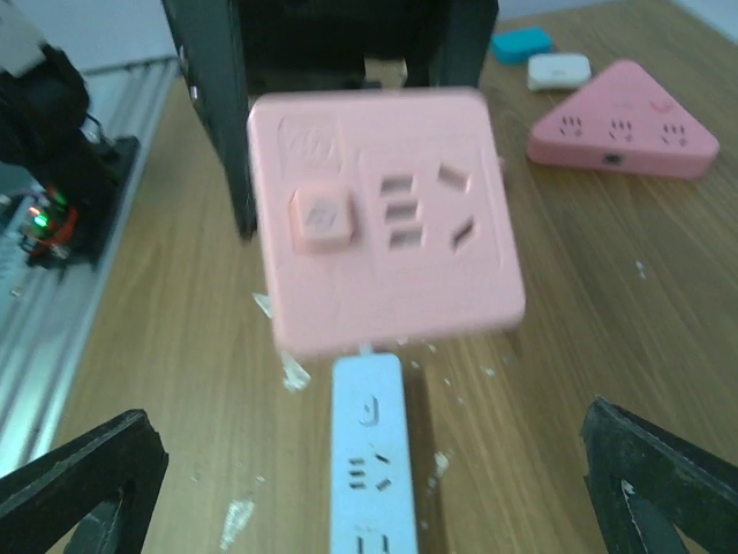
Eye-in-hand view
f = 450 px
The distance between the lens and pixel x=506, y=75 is 0.540 m.
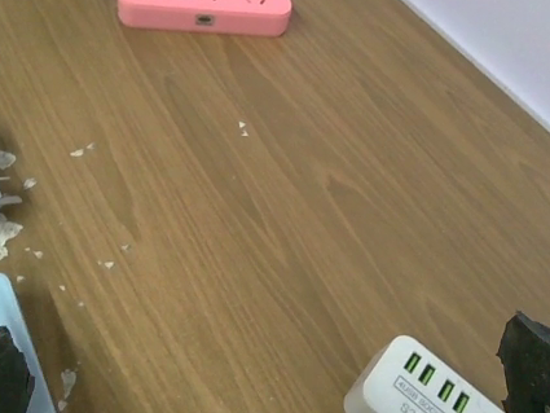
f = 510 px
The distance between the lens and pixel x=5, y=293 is 0.259 m.
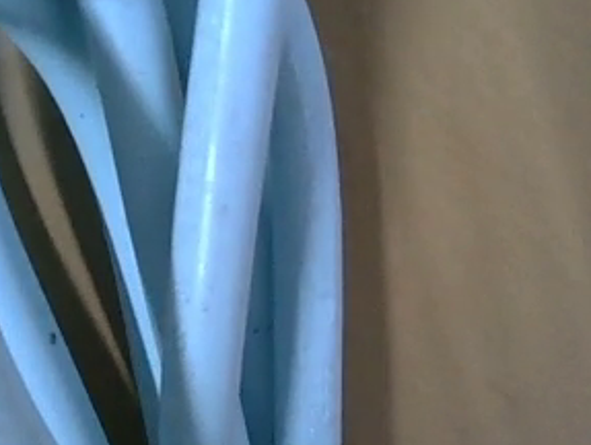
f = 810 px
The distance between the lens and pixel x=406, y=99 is 0.089 m.
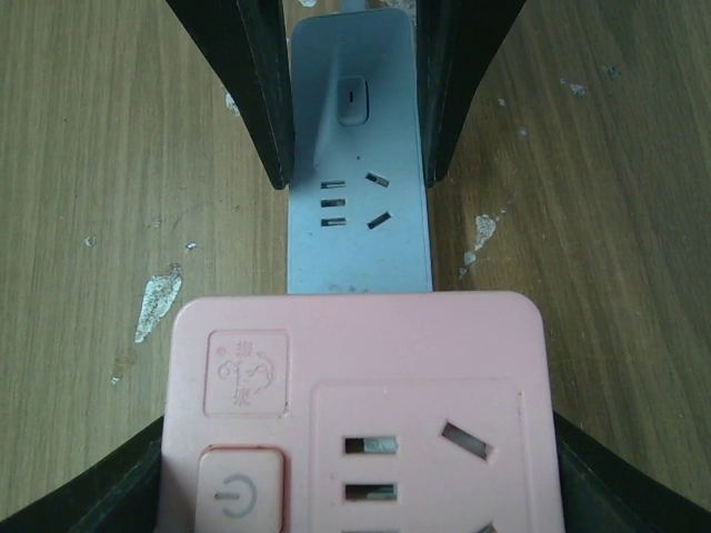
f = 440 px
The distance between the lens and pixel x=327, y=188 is 0.139 m.
